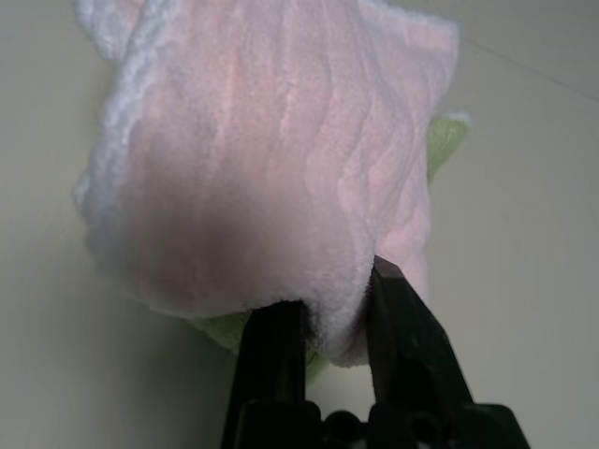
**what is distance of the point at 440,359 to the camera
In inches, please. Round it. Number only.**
3

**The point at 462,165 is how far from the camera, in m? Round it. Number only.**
0.27

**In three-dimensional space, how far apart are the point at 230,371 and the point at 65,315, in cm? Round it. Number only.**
7

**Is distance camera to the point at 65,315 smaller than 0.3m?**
Yes.

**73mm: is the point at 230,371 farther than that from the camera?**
Yes.

